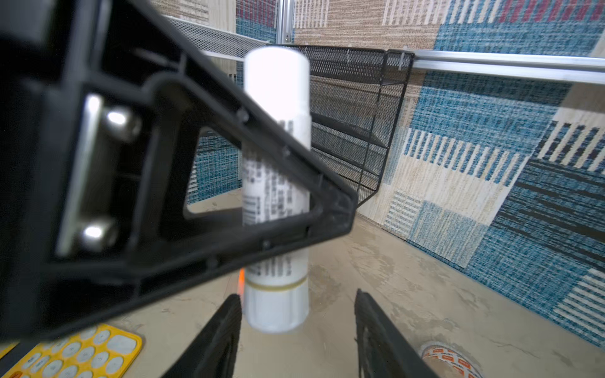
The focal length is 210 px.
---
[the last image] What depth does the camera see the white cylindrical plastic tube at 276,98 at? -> 3in.
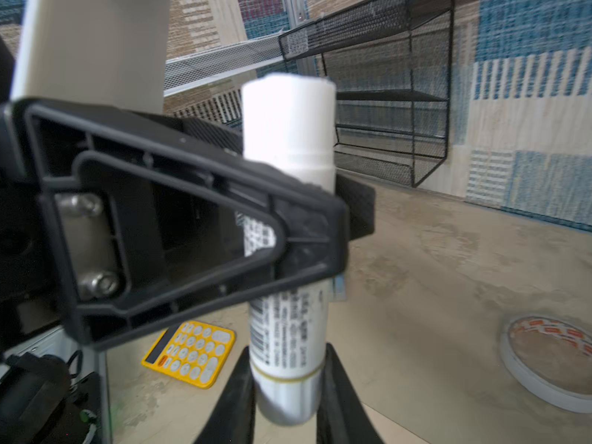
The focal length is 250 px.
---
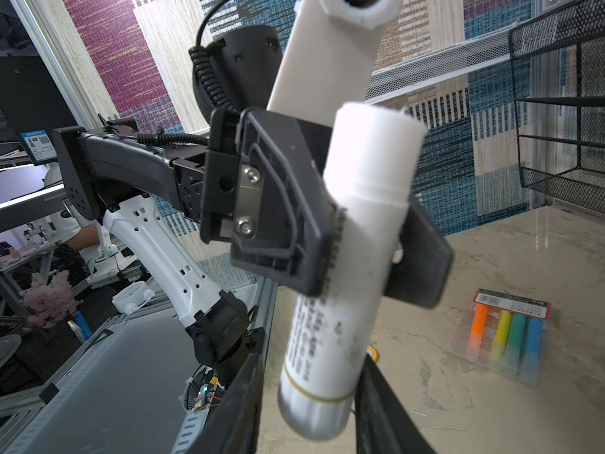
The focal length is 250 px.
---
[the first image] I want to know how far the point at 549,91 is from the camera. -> 14in.
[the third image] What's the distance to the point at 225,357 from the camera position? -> 17in.
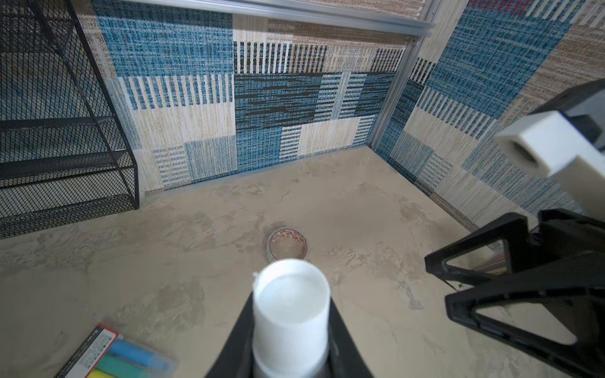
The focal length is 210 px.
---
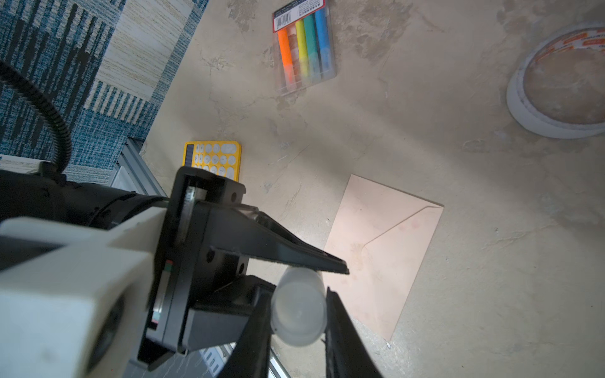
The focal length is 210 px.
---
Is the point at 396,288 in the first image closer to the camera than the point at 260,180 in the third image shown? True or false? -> False.
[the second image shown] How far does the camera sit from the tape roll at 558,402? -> 10in.
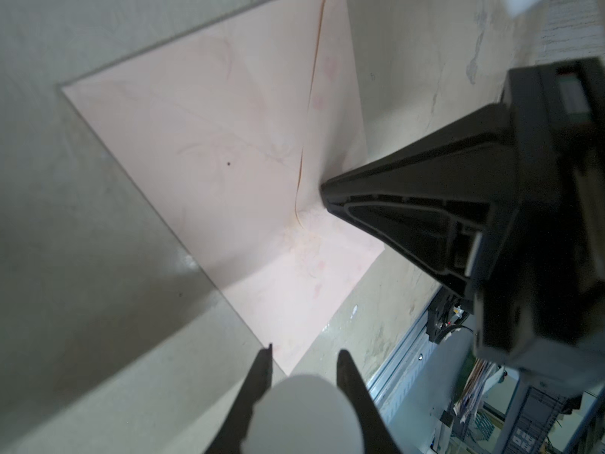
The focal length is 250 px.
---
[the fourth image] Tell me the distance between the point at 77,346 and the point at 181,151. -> 14in.
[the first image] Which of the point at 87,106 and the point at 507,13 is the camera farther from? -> The point at 507,13.
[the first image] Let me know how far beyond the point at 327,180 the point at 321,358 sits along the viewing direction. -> 9in.
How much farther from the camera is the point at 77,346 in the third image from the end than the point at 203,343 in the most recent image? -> 8in.
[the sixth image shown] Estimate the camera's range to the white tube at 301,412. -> 2in.
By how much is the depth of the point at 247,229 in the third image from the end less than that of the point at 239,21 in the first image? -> 3in.
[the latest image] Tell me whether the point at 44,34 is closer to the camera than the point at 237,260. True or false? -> True.
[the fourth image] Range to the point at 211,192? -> 22in.
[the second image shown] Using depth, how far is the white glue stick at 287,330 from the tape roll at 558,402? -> 14in.
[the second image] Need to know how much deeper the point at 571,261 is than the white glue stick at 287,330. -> 13in.
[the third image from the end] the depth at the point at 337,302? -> 16in.
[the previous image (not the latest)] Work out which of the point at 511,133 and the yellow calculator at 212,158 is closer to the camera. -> The point at 511,133.
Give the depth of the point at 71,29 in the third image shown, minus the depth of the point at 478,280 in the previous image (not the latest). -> 13in.
